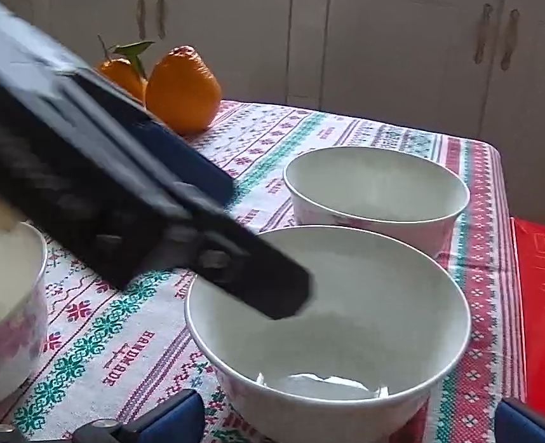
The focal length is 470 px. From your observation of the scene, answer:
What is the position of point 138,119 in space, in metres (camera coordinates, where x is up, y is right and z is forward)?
(0.044, -0.057, 0.192)

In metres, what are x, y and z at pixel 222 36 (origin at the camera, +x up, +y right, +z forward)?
(0.459, -0.135, 1.113)

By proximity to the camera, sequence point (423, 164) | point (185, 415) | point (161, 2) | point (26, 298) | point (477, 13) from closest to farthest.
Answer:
point (185, 415), point (26, 298), point (423, 164), point (477, 13), point (161, 2)

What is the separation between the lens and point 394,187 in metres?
0.310

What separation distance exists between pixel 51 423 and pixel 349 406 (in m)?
0.139

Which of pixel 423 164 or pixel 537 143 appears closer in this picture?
pixel 423 164

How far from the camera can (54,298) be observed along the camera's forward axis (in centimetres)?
26.2

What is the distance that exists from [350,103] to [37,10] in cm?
99.2

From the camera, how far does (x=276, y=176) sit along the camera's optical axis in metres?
0.407

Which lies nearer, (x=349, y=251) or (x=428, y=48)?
(x=349, y=251)

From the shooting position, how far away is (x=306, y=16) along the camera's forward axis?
102.8 cm

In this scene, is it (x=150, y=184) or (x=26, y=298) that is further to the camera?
(x=26, y=298)

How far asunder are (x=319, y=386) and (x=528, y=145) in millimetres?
1003

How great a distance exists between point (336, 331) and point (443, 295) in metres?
0.056

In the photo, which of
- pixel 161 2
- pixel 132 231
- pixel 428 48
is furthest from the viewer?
pixel 161 2

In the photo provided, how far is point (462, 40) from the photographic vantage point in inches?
36.88

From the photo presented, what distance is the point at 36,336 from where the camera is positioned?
0.630ft

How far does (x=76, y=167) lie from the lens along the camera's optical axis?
0.080m

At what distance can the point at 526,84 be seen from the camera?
92.3cm

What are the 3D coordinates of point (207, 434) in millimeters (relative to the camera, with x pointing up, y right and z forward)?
(-86, -29, 180)

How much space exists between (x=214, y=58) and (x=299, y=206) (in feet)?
3.259

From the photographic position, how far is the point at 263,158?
17.44 inches

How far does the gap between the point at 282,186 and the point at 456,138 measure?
0.247m
